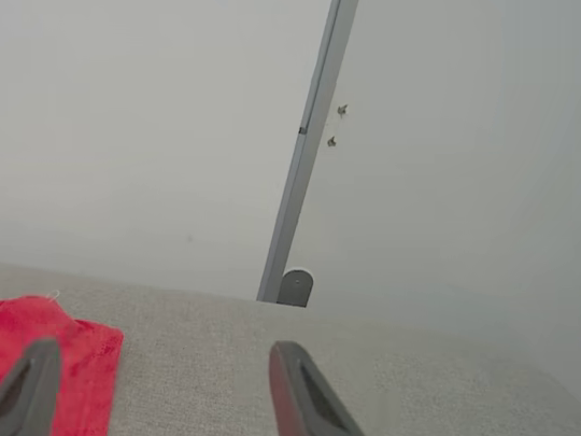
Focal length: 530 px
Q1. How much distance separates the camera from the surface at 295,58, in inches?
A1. Approx. 23.1 inches

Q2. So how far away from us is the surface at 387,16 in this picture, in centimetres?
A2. Approx. 65.2 centimetres

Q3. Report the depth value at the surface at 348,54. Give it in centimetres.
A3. Approx. 66.4 centimetres

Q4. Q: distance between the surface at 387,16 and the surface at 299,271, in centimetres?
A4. Approx. 33.1 centimetres

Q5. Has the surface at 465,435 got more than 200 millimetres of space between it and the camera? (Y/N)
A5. Y

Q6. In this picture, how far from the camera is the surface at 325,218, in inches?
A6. Approx. 29.6 inches

